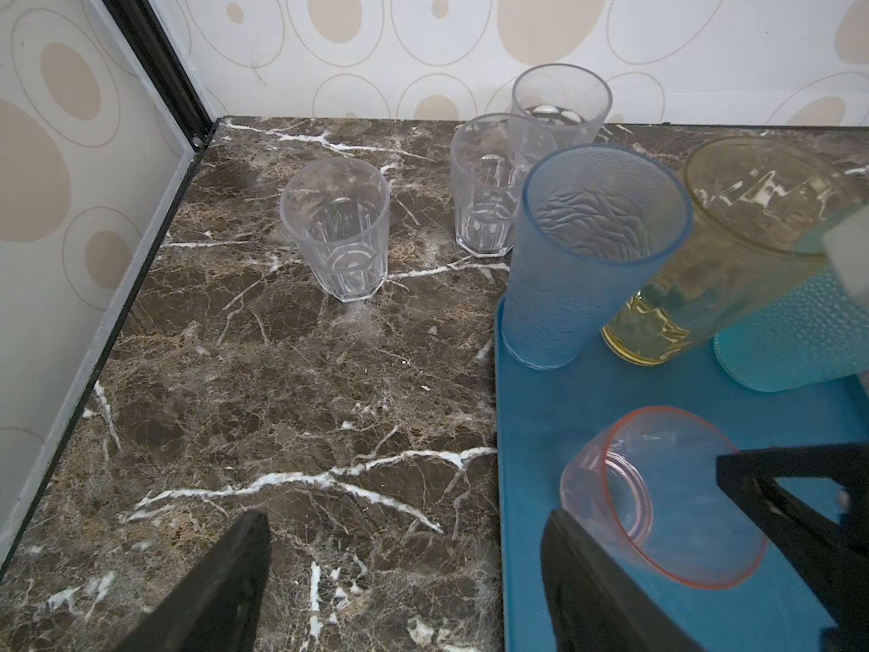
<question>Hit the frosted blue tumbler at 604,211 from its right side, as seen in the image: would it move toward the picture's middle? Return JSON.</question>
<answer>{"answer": "yes"}</answer>
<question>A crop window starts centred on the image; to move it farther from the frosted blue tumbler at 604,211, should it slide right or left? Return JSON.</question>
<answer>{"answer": "left"}</answer>
